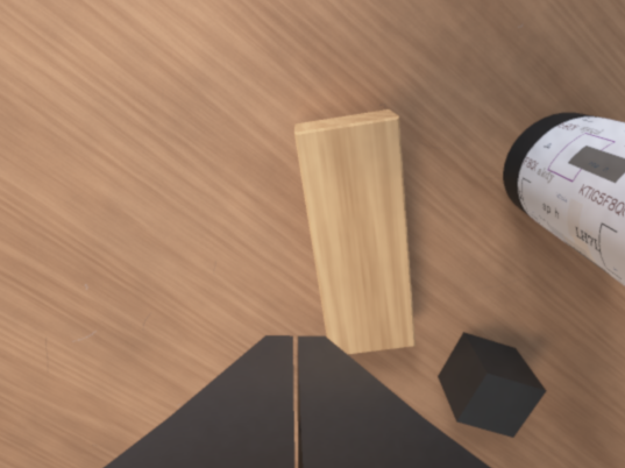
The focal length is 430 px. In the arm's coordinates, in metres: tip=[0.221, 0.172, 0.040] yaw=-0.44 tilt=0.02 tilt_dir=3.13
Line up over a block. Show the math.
Block: at (359, 228)
Spot straight below the gripper: (298, 199)
Error right in the image ≈ 0.026 m
Error up in the image ≈ -0.004 m
Image right, in the arm's axes = (cos(yaw), sin(yaw)) = (cos(-0.44), sin(-0.44)) = (0.905, -0.426)
Image up, in the arm's axes = (-sin(yaw), cos(yaw)) = (0.426, 0.905)
Move = error right * image right + error up * image up = 0.026 * (0.905, -0.426) + (-0.004) * (0.426, 0.905) = (0.022, -0.015) m
New position = tip + move = (0.221, 0.172) + (0.022, -0.015) = (0.243, 0.157) m
Distance to move = sqrt(0.022^2 + (-0.015)^2) = 0.027 m
Lined up before the move (within 0.02 m)? 0.027 >= 0.02, so no
